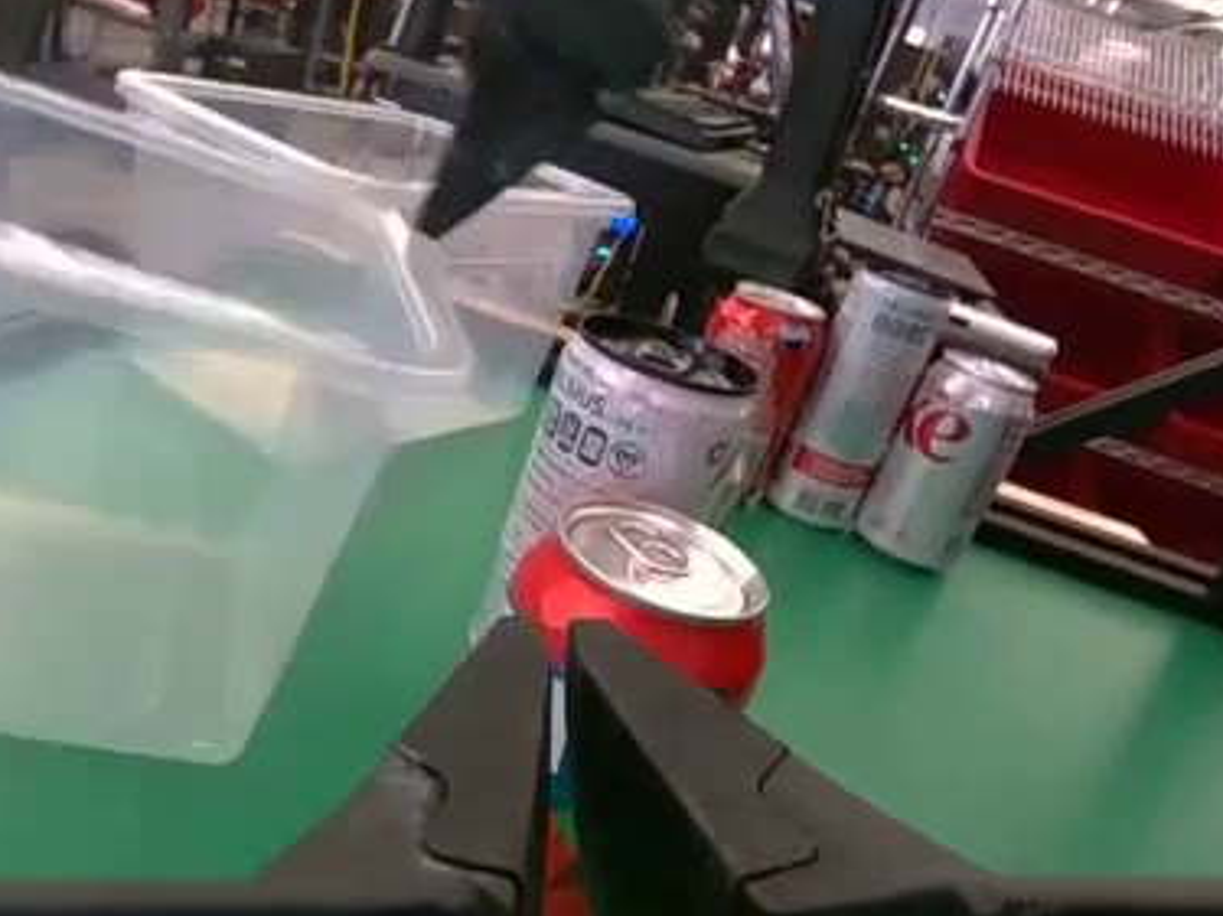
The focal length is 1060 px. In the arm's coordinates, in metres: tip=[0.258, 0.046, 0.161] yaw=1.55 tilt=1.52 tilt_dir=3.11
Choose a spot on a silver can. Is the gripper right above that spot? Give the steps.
Silver can: at (653, 399)
Going straight down, the gripper lands: below the picture
Error right in the picture ≈ 0.044 m
Error up in the picture ≈ 0.169 m
Picture right, in the arm's axes = (cos(yaw), sin(yaw)) = (cos(1.55), sin(1.55)) = (0.021, 1.000)
Picture up, in the arm's axes = (-sin(yaw), cos(yaw)) = (-1.000, 0.021)
Move = error right · picture right + error up · picture up = 0.044 · (0.021, 1.000) + 0.169 · (-1.000, 0.021) = (-0.168, 0.048) m
Goal = tip + move = (0.258, 0.046) + (-0.168, 0.048) = (0.090, 0.094) m
Length of the move = √((-0.168)² + 0.048²) = 0.175 m
Lined up (within 0.02 m)? 0.175 ≥ 0.02, so no
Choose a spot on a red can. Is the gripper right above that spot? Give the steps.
Red can: at (631, 565)
Going straight down, the gripper lands: below the picture
Error right in the picture ≈ 0.041 m
Error up in the picture ≈ 0.123 m
Picture right, in the arm's axes = (cos(yaw), sin(yaw)) = (cos(1.55), sin(1.55)) = (0.021, 1.000)
Picture up, in the arm's axes = (-sin(yaw), cos(yaw)) = (-1.000, 0.021)
Move = error right · picture right + error up · picture up = 0.041 · (0.021, 1.000) + 0.123 · (-1.000, 0.021) = (-0.122, 0.044) m
Goal = tip + move = (0.258, 0.046) + (-0.122, 0.044) = (0.136, 0.090) m
Length of the move = √((-0.122)² + 0.044²) = 0.130 m
Lined up (within 0.02 m)? 0.130 ≥ 0.02, so no
